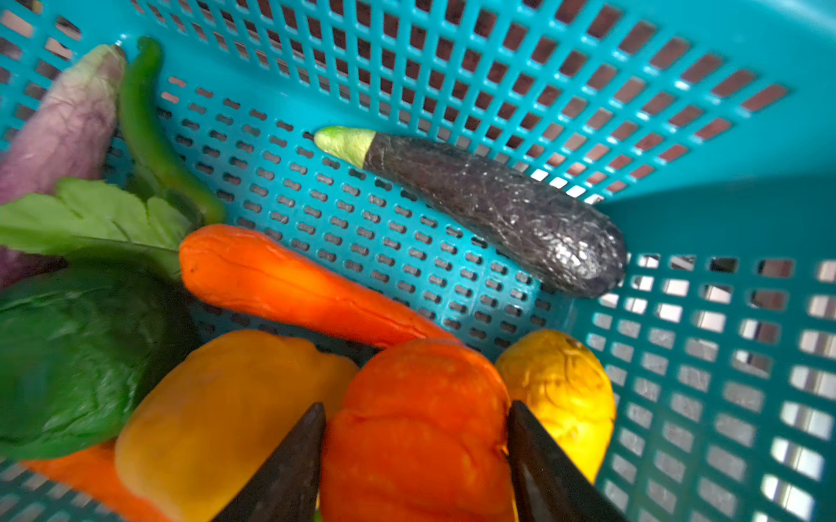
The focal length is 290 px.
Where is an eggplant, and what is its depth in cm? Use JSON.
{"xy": [561, 240], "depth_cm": 12.9}
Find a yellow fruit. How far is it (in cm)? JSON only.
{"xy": [553, 374], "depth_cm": 11.5}
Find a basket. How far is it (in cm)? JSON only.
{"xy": [663, 107], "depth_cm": 10.4}
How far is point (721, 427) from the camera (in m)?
0.099
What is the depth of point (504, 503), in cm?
7.3
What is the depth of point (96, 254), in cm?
12.0
